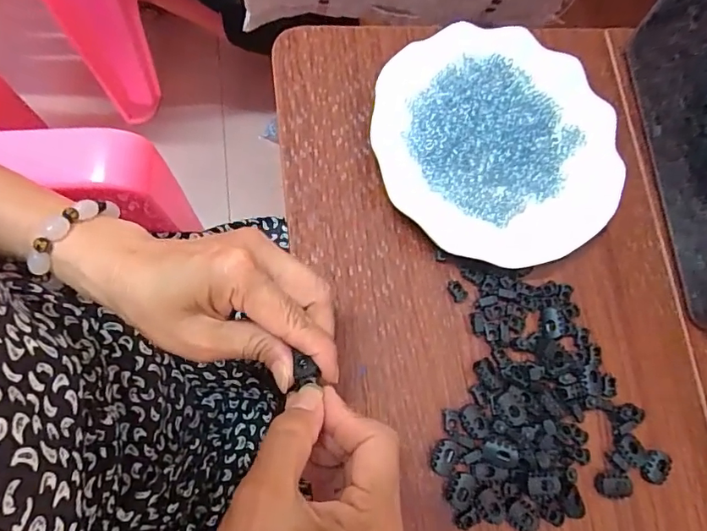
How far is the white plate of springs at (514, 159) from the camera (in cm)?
35.3
